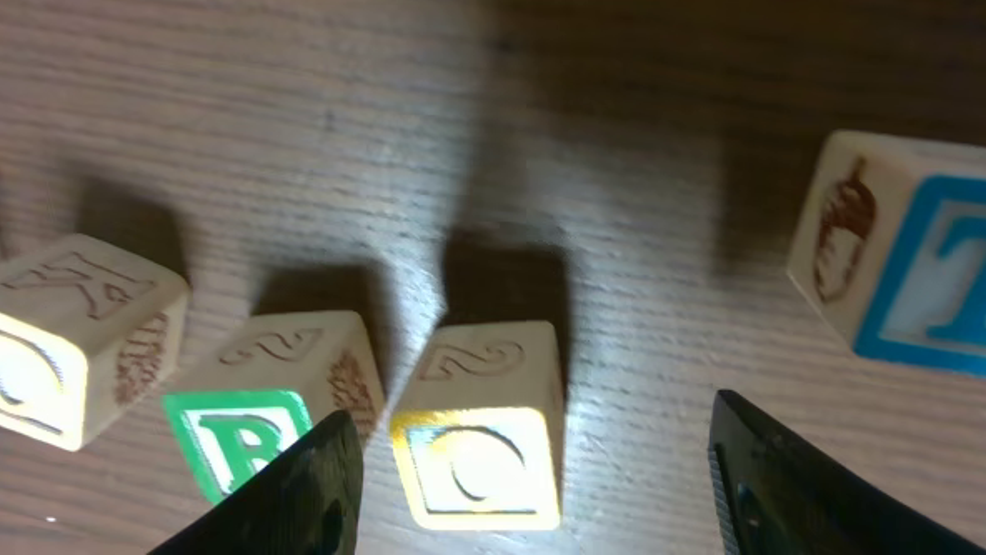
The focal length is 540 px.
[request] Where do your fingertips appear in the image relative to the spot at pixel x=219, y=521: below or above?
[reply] above
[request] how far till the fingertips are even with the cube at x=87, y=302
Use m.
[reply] 0.022 meters
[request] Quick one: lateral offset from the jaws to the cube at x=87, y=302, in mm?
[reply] left: 88 millimeters
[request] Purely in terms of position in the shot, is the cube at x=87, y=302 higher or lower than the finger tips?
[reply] higher
